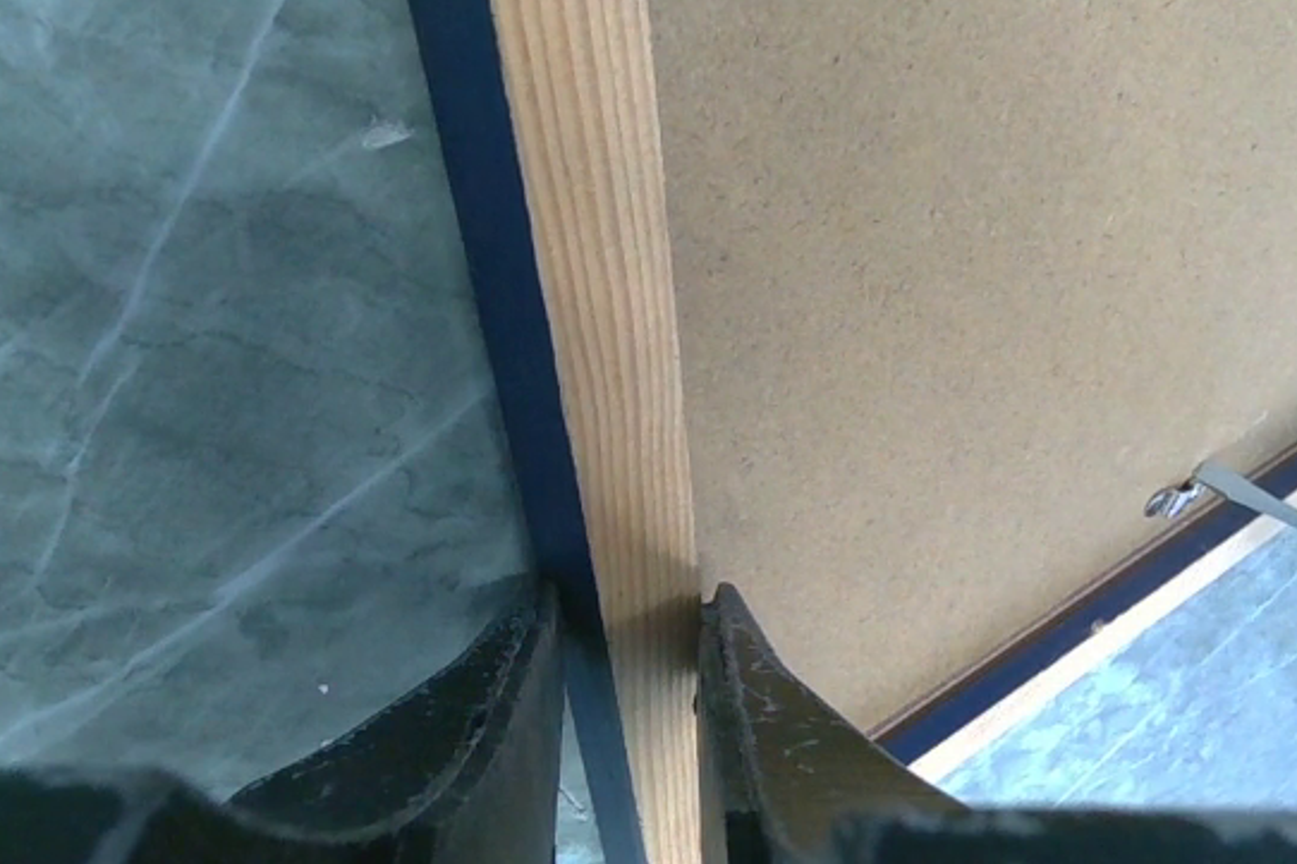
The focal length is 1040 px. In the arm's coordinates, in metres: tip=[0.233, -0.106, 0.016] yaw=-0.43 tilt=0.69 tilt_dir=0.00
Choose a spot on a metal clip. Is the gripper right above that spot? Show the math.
Metal clip: pixel (1176, 496)
Spot straight below the gripper: (636, 599)
Error right in the image ≈ 0.148 m
Error up in the image ≈ -0.042 m, ignoring height (the point only appears above the landing spot because of the viewpoint)
Image right, in the arm's axes = (cos(yaw), sin(yaw)) = (cos(-0.43), sin(-0.43)) = (0.909, -0.417)
Image up, in the arm's axes = (-sin(yaw), cos(yaw)) = (0.417, 0.909)
Move = error right * image right + error up * image up = 0.148 * (0.909, -0.417) + (-0.042) * (0.417, 0.909) = (0.117, -0.100) m
Goal = tip + move = (0.233, -0.106) + (0.117, -0.100) = (0.350, -0.206) m
Distance to move = sqrt(0.117^2 + (-0.100)^2) = 0.154 m
Lined up (within 0.02 m)? 0.154 >= 0.02, so no
